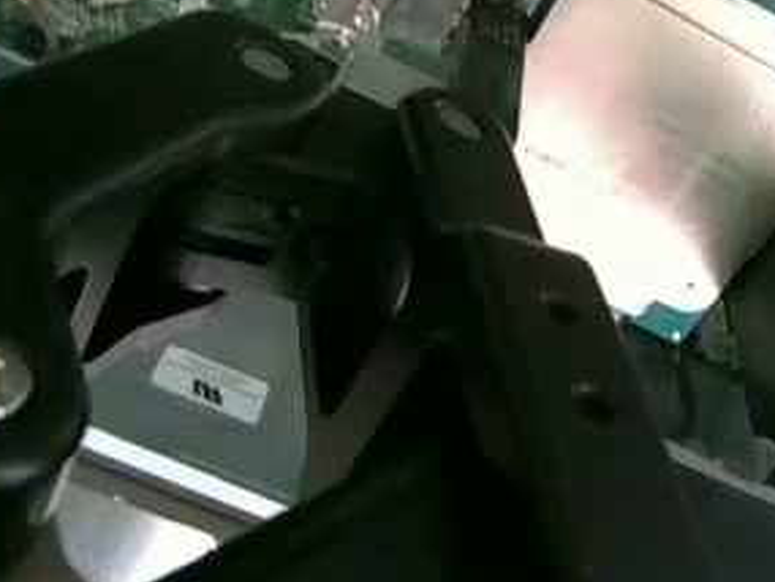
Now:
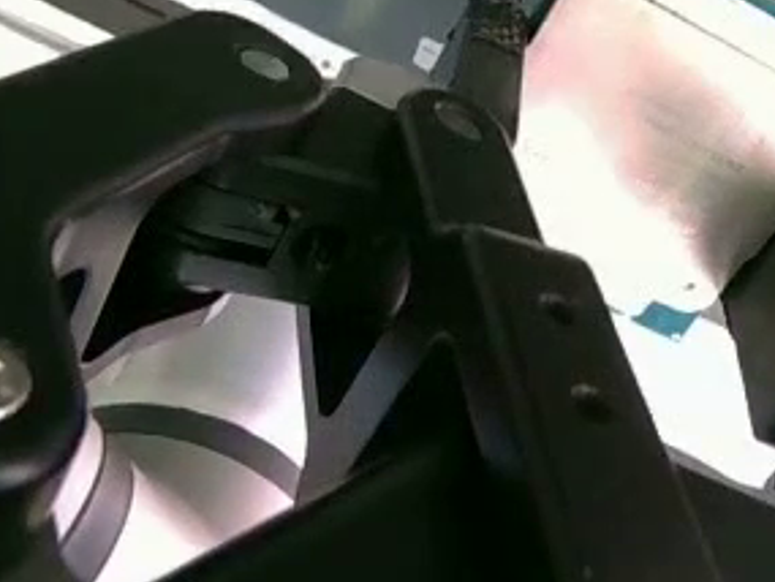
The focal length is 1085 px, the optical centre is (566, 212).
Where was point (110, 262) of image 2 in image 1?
on the gripper
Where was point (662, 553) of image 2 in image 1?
on the gripper
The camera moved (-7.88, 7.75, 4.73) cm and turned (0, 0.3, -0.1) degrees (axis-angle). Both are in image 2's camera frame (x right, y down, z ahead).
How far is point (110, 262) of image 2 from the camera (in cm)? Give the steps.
In image 1: it moves with the camera, so can't triangulate
Estimated depth ≈ 9.0 cm
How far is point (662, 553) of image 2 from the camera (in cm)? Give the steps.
In image 1: it moves with the camera, so can't triangulate
Estimated depth ≈ 6.9 cm
